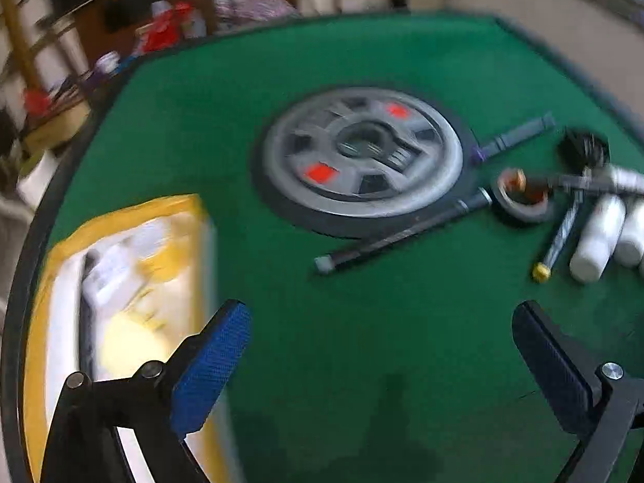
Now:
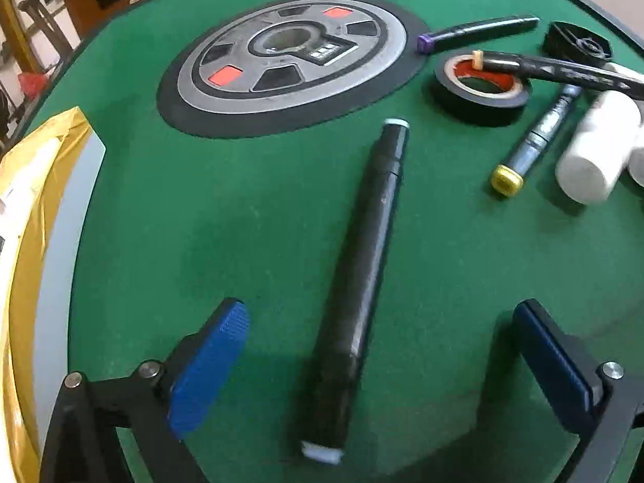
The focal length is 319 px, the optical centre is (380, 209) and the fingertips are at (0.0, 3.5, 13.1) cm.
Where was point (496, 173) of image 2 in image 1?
[536, 268]
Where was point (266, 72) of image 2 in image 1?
[363, 178]
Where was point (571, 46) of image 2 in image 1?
[580, 156]
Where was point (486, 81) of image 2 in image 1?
[526, 197]
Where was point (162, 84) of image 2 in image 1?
[254, 170]
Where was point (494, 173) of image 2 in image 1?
[534, 269]
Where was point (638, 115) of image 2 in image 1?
[624, 210]
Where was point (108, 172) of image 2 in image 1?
[228, 258]
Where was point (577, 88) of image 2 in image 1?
[584, 194]
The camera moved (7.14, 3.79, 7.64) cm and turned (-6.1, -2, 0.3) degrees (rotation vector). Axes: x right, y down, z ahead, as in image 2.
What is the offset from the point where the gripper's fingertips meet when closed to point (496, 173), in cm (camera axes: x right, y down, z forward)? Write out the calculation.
Match in image 1: (536, 268)
Lens distortion: too large to triangulate
Depth by eye ≈ 13.8 cm
Right of the camera ≈ 5.3 cm
Down from the camera ≈ -1.6 cm
Offset = (right, down, depth) - fingertips = (5.3, -1.6, 13.8) - (0.0, 3.5, 13.1) = (5.3, -5.1, 0.7) cm
Would the fingertips close on that exact spot? no
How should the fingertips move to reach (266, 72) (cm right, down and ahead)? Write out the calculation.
Match in image 1: (363, 178)
Lens distortion: too large to triangulate
Depth by eye ≈ 20.0 cm
Right of the camera ≈ -8.1 cm
Down from the camera ≈ -9.6 cm
Offset = (right, down, depth) - fingertips = (-8.1, -9.6, 20.0) - (0.0, 3.5, 13.1) = (-8.1, -13.1, 6.9) cm
Would the fingertips close on that exact spot? no
